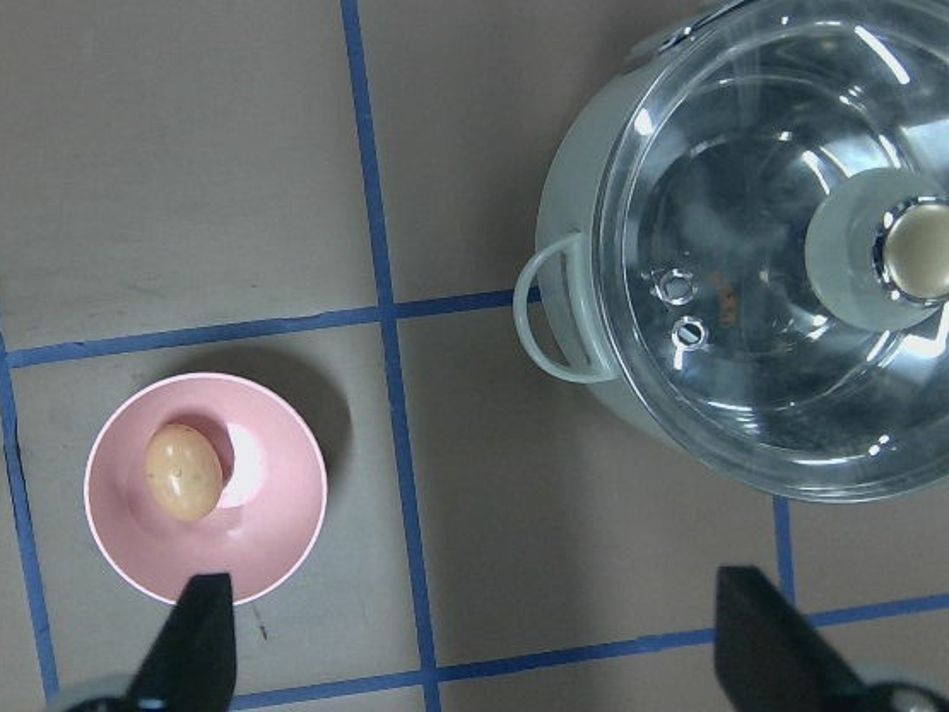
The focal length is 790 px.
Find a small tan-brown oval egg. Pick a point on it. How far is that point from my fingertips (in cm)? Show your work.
Where the fingertips would meet: pixel (467, 588), depth ≈ 16.0 cm
Small tan-brown oval egg: pixel (183, 468), depth ≈ 45.7 cm
Forward = object depth − fingertip depth = 45.7 − 16.0 = 29.7 cm
Right of the fingertips ≈ -14.2 cm
Down from the fingertips ≈ 3.9 cm
Distance = √(forward² + right² + down²) = √(29.7² + (-14.2)² + 3.9²) = 33.2 cm
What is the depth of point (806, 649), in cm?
11.5
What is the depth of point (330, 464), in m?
0.500
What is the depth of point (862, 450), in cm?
38.5
